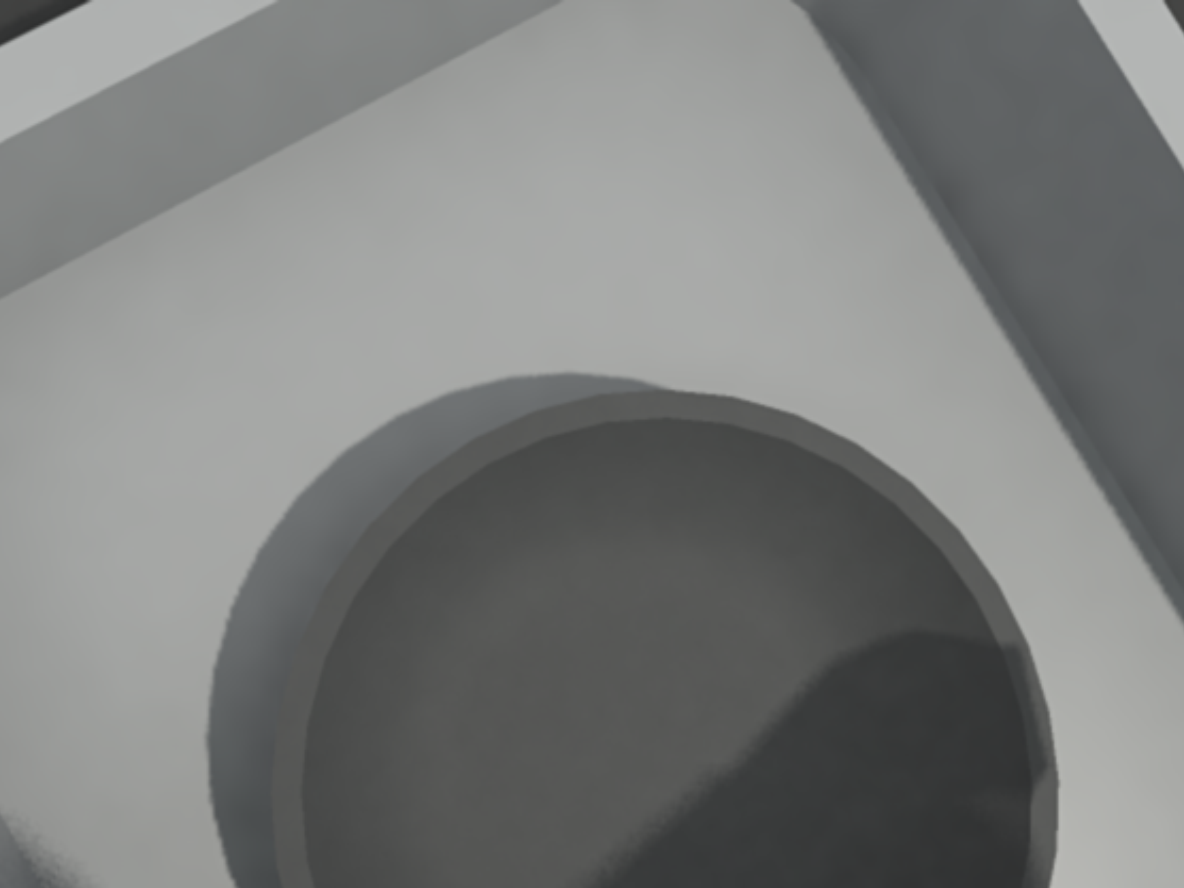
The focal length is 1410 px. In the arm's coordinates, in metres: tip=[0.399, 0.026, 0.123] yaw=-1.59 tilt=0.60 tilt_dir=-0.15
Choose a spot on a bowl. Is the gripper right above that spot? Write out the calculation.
Bowl: at (665, 737)
Spot straight below the gripper: (547, 787)
Offset right in the picture ≈ 0.013 m
Offset up in the picture ≈ 0.005 m
Picture right, in the arm's axes = (cos(yaw), sin(yaw)) = (cos(-1.59), sin(-1.59)) = (-0.019, -1.000)
Picture up, in the arm's axes = (-sin(yaw), cos(yaw)) = (1.000, -0.019)
Move = offset right · picture right + offset up · picture up = 0.013 · (-0.019, -1.000) + 0.005 · (1.000, -0.019) = (0.005, -0.013) m
New position = tip + move = (0.399, 0.026) + (0.005, -0.013) = (0.404, 0.013) m
Length of the move = √(0.005² + (-0.013)²) = 0.014 m
Lined up (within 0.02 m)? 0.014 < 0.02, so yes
